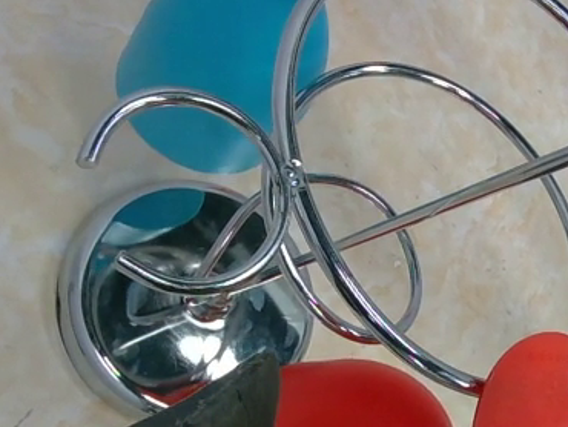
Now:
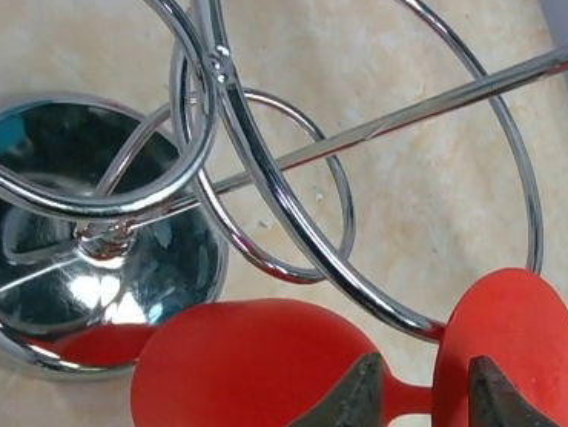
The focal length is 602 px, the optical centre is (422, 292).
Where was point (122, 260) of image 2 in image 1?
[222, 322]
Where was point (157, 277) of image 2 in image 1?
[251, 337]
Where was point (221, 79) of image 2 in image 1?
[294, 183]
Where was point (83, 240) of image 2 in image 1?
[191, 305]
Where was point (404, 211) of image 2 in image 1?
[478, 275]
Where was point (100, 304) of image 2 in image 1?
[203, 361]
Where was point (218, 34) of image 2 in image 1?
[293, 149]
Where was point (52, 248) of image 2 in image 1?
[166, 311]
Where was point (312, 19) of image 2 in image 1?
[393, 104]
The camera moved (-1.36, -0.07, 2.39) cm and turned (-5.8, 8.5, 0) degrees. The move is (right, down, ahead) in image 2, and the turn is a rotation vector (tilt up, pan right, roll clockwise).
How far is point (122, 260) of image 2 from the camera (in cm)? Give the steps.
Same point in image 1: (222, 322)
Lens distortion: small
Without the rotation = (222, 322) rotated by (5.8, -8.5, 0) degrees = (117, 261)
Parallax in x = 117 - 122 = -5 px, too small to triangulate
Depth by eye ≈ 30.4 cm
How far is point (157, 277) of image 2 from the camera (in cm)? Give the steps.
Same point in image 1: (251, 337)
Lens distortion: small
Without the rotation = (251, 337) rotated by (5.8, -8.5, 0) degrees = (150, 277)
Parallax in x = 150 - 157 = -7 px, too small to triangulate
Depth by eye ≈ 31.9 cm
